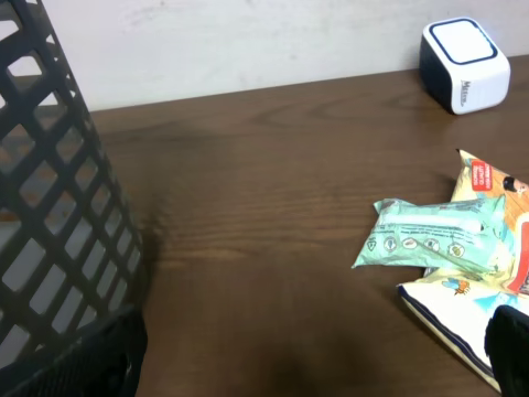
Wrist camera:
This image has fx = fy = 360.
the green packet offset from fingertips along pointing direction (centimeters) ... 17
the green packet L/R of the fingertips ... right
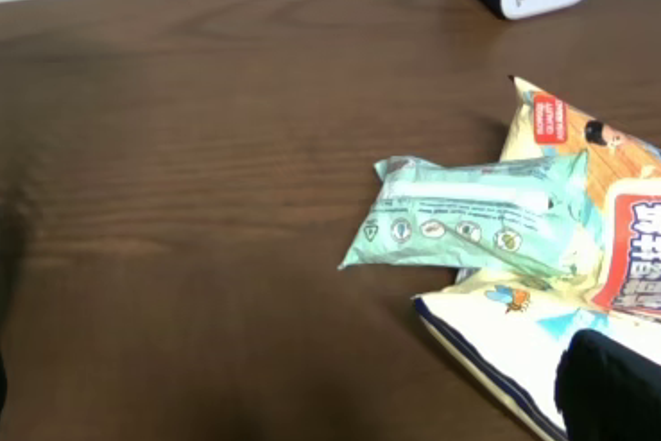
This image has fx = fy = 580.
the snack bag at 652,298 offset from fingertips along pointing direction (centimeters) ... 13
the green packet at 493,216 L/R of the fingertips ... right
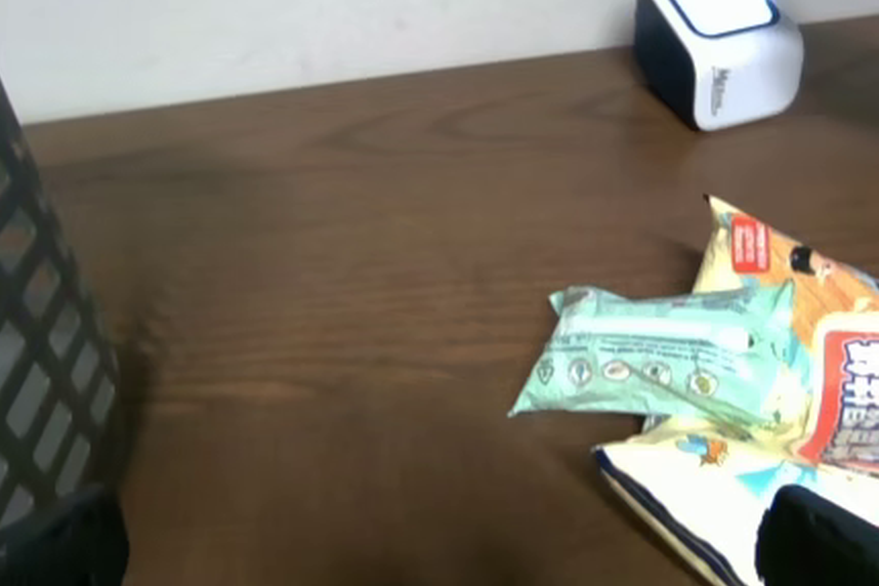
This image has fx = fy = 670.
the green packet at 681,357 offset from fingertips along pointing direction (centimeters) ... 17
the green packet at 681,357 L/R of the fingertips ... right
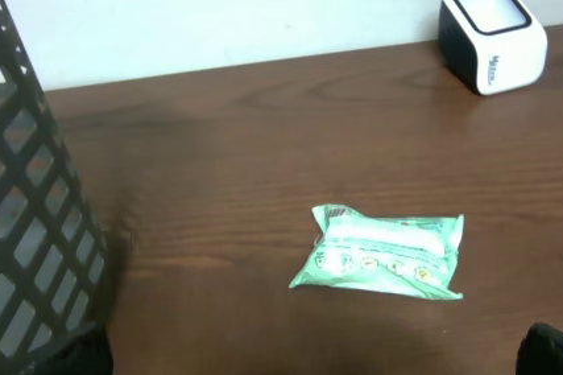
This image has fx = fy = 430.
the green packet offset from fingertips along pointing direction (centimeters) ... 20
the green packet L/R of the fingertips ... right
